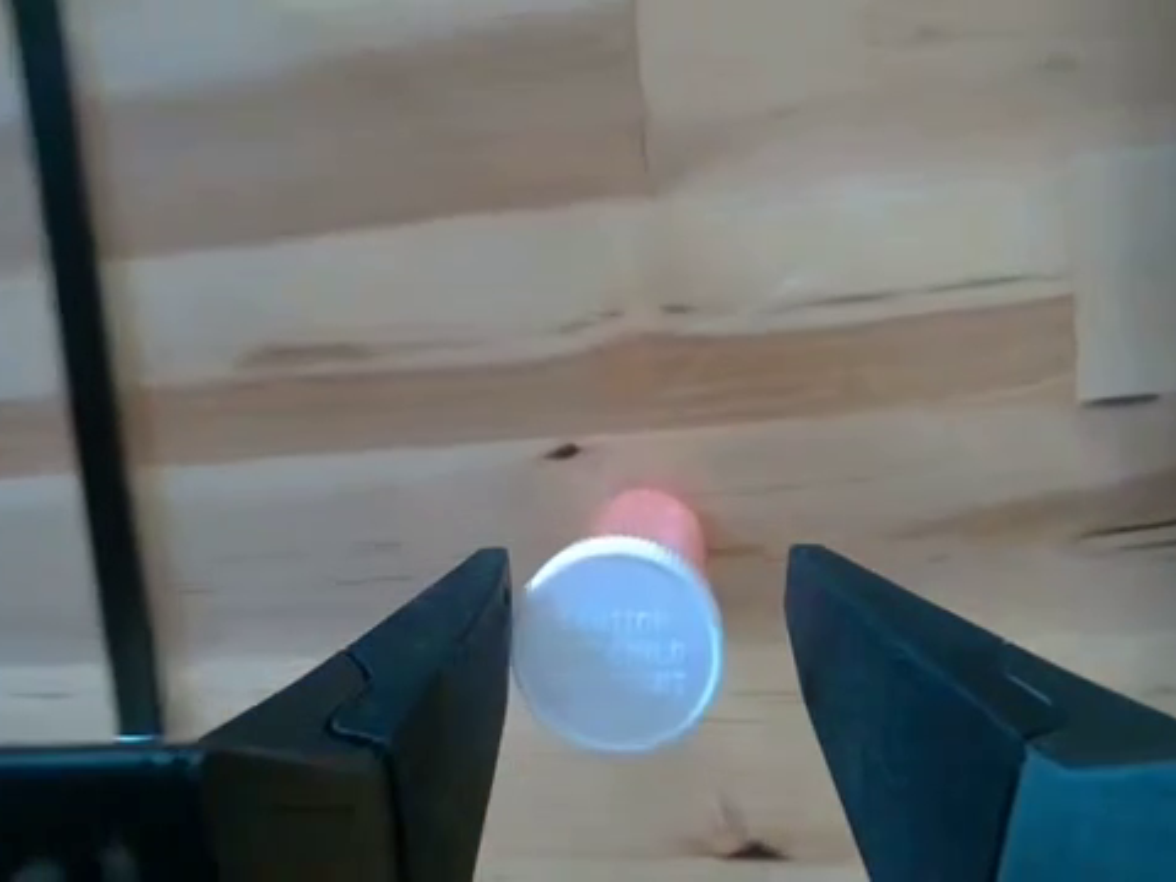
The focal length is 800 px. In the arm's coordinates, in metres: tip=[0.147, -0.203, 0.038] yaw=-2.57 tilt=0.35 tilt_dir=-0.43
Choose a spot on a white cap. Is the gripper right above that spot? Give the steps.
White cap: pixel (616, 635)
Where the gripper would land: (662, 579)
Error right in the image ≈ -0.005 m
Error up in the image ≈ -0.006 m
Image right, in the arm's axes = (cos(yaw), sin(yaw)) = (cos(-2.57), sin(-2.57)) = (-0.841, -0.541)
Image up, in the arm's axes = (-sin(yaw), cos(yaw)) = (0.541, -0.841)
Move = error right × image right + error up × image up = -0.005 × (-0.841, -0.541) + (-0.006) × (0.541, -0.841) = (0.001, 0.008) m
Target = tip + move = (0.147, -0.203) + (0.001, 0.008) = (0.148, -0.195) m
Length of the move = √(0.001² + 0.008²) = 0.008 m
Lined up (within 0.02 m)? 0.008 < 0.02, so yes
